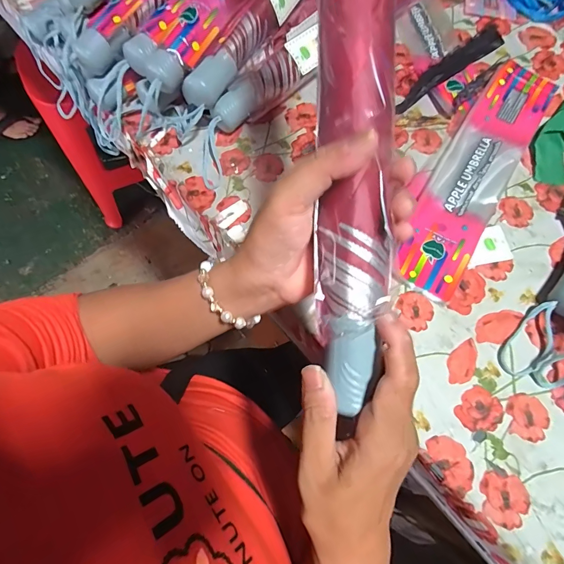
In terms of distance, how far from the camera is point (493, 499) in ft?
0.972

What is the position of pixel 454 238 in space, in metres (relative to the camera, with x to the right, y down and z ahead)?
(0.185, -0.047, 0.383)

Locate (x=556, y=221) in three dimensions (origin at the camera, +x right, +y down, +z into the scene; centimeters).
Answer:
(30.6, -6.8, 39.8)

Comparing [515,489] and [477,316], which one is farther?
[477,316]

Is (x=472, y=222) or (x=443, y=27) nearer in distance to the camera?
(x=472, y=222)

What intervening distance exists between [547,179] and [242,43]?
38.4cm

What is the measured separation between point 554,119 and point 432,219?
0.220m

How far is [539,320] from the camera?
0.355 m

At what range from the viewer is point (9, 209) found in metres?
1.277

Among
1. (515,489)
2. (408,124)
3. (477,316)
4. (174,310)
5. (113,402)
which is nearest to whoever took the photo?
(113,402)

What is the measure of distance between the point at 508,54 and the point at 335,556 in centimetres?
61.3

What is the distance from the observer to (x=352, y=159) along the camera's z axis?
18.7 cm

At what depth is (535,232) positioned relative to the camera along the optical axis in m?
0.392

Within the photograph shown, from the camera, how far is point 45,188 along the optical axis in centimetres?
129.5

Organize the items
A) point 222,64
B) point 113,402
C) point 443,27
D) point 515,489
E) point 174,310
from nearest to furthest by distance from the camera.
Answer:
point 113,402, point 174,310, point 515,489, point 222,64, point 443,27

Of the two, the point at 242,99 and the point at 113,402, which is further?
the point at 242,99

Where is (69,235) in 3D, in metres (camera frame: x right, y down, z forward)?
(-0.756, -0.166, 1.270)

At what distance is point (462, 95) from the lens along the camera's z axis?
45.4cm

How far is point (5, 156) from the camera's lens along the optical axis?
130.9 cm

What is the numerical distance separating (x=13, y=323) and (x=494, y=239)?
44.2 centimetres

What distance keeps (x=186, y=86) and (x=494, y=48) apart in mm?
424

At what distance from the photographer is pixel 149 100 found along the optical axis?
0.395 metres

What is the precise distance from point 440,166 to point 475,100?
120 mm
